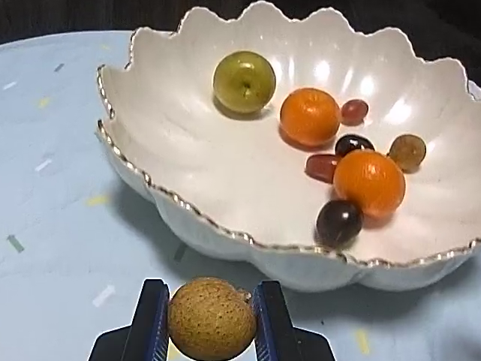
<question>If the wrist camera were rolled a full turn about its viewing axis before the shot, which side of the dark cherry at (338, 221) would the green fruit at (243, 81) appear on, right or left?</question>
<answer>left</answer>
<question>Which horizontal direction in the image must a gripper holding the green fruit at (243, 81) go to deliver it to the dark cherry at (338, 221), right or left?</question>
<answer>right</answer>
